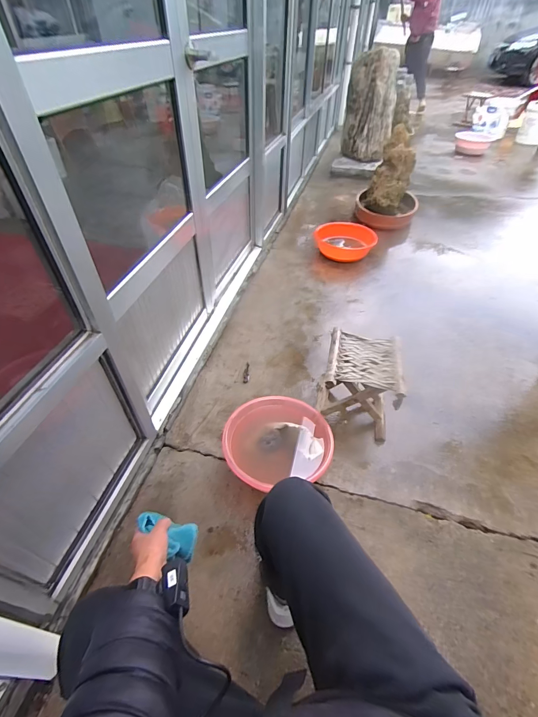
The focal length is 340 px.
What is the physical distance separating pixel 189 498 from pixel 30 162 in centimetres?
86.1

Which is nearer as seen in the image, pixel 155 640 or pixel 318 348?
pixel 155 640

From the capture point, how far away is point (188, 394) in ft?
4.133

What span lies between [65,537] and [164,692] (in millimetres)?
640

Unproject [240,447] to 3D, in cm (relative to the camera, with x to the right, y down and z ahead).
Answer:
(-9.0, 27.9, 102.0)

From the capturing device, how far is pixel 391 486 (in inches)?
40.52

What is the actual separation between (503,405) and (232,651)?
3.776 feet

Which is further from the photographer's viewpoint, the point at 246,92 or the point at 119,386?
the point at 246,92

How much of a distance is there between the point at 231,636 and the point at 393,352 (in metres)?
0.914

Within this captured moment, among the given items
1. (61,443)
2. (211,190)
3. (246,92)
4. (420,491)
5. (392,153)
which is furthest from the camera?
(392,153)

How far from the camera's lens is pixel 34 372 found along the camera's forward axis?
26.35 inches

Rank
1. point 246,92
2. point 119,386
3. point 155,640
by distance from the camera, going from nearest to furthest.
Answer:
point 155,640, point 119,386, point 246,92

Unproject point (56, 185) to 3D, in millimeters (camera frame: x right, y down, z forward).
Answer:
(-394, -317, 636)

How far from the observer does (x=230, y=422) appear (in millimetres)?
1031

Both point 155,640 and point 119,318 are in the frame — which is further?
point 119,318

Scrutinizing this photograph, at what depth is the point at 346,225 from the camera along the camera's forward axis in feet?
6.484

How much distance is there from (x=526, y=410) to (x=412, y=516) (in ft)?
2.152

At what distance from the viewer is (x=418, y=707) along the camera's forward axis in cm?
35.7

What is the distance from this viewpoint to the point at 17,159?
0.543m

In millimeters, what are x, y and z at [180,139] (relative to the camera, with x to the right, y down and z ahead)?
(-272, -664, 1063)

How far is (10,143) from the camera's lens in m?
0.528

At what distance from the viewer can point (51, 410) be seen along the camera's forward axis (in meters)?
0.670

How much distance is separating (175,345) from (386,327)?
3.109 ft
